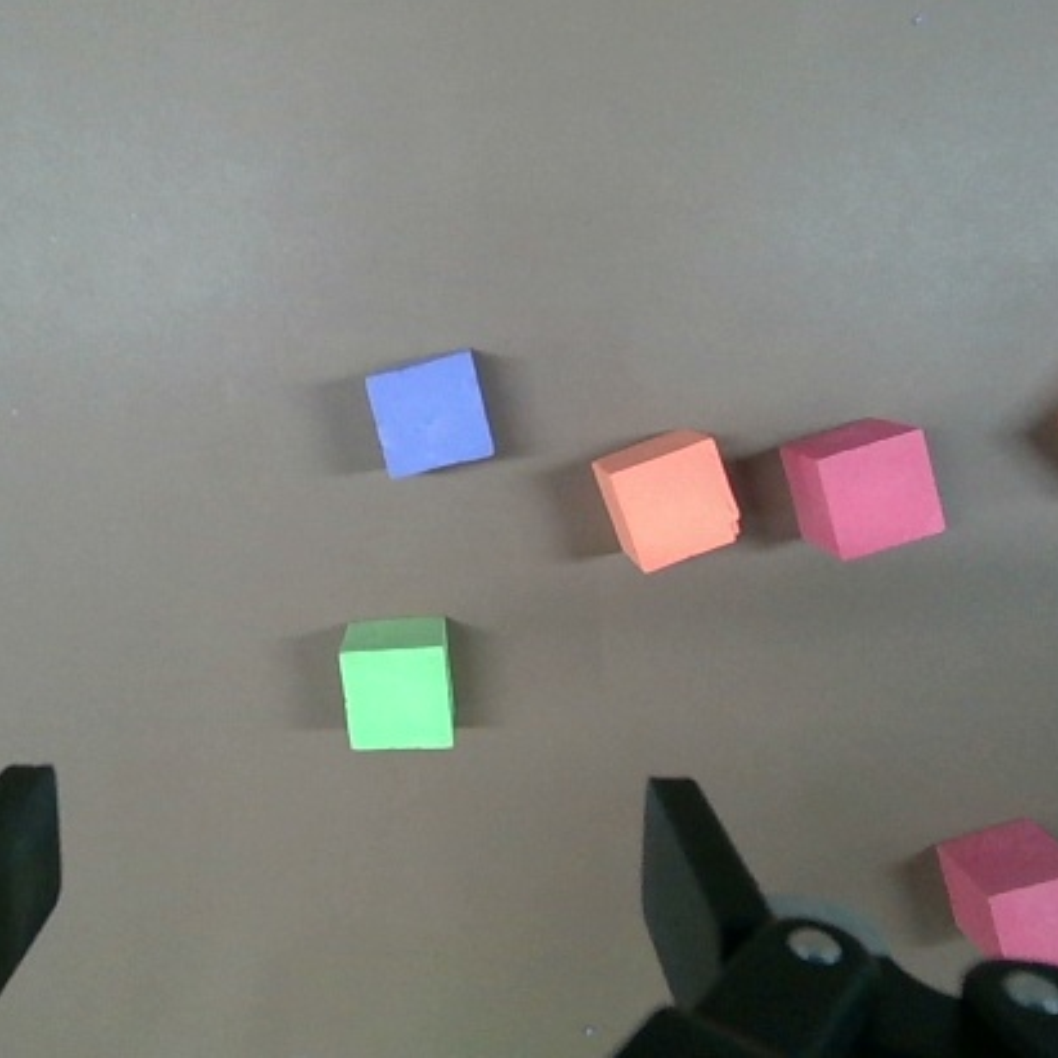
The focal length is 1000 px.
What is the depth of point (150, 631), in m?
0.624
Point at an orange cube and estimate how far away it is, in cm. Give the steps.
Pixel: (668, 492)
Edges: (613, 519), (724, 479)
Size in pixels = sqrt((724 - 613)**2 + (519 - 479)**2) = 118 px
Real size ~ 6.4 cm
Depth = focal length * real size / size in pixels = 1000 * 6.4 / 118 = 54.2 cm
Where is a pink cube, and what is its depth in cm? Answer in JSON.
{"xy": [1020, 891], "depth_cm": 57.0}
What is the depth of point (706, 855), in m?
0.125
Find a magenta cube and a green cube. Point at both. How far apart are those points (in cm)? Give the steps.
Magenta cube: pixel (861, 477), depth ~ 54.3 cm
Green cube: pixel (392, 660), depth ~ 56.5 cm
Difference across the image ~ 27.6 cm
Depth difference = 56.5 - 54.3 = 2.2 cm
Total distance = sqrt(difference across the image**2 + depth difference**2) = sqrt(27.6**2 + 2.2**2) = 27.7 cm
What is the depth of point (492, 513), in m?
0.611
